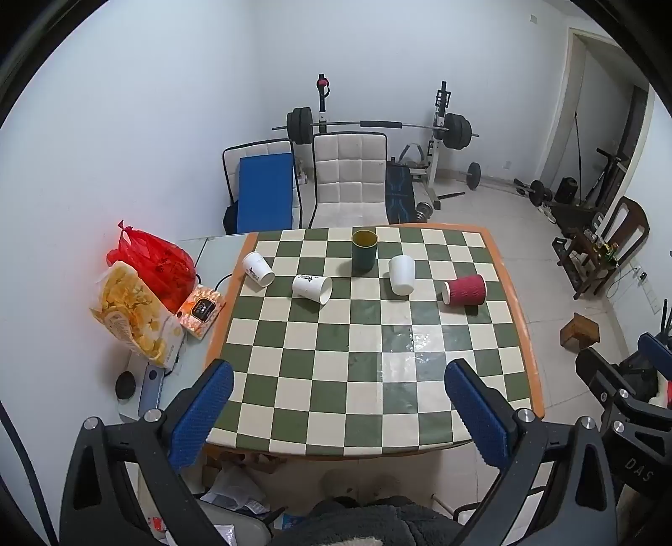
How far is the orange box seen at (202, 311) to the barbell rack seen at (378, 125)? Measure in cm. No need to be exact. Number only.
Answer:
187
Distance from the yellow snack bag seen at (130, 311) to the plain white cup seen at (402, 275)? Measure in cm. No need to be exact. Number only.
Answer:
67
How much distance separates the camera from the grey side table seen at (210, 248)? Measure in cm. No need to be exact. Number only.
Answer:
83
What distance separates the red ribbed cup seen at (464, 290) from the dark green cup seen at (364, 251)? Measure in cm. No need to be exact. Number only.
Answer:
28
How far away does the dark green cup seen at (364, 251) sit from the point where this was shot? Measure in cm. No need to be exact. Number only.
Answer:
67
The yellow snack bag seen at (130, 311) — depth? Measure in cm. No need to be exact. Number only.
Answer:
44
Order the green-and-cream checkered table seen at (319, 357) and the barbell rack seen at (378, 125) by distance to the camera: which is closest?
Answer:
green-and-cream checkered table
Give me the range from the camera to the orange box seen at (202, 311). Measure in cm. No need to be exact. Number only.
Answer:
61
